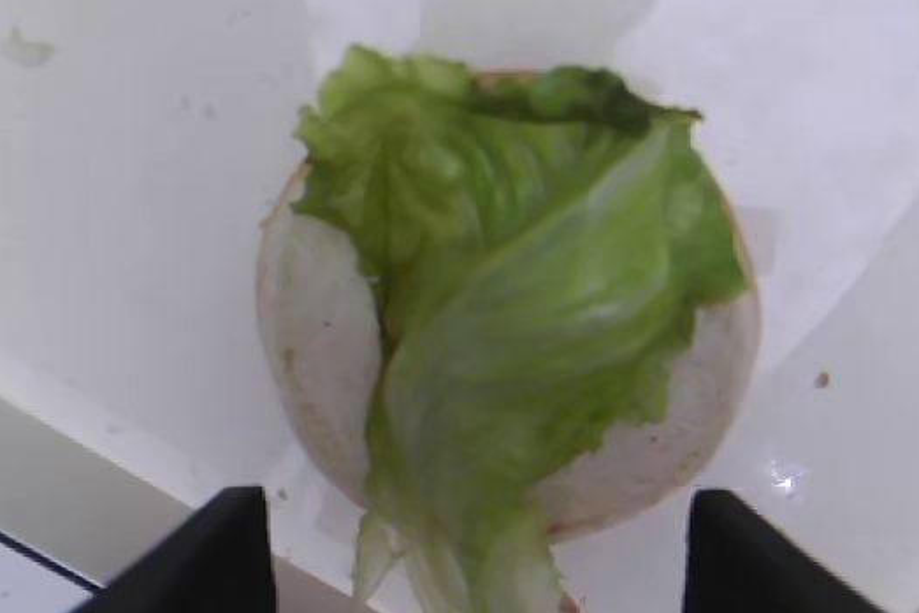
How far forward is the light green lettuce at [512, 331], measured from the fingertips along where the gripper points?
Estimated 0.9 in.
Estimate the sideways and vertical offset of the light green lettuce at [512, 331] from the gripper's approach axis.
Go 0.2 in to the right and 1.0 in up.
